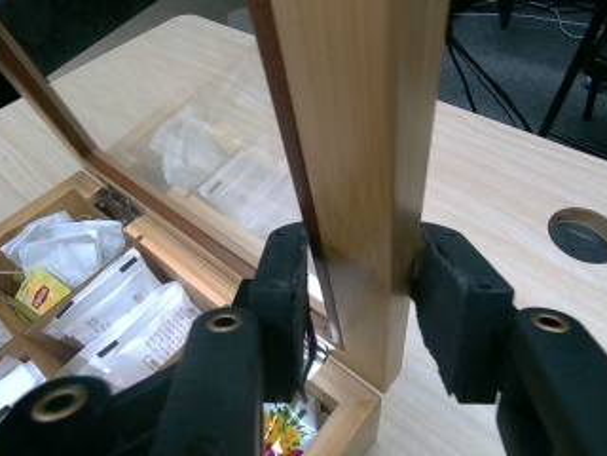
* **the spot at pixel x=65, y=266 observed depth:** 232 millimetres
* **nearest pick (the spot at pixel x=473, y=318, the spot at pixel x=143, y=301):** the spot at pixel x=473, y=318
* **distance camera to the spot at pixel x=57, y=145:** 413 millimetres
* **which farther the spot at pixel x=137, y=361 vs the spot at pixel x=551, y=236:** the spot at pixel x=551, y=236
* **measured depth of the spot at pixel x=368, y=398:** 162 millimetres
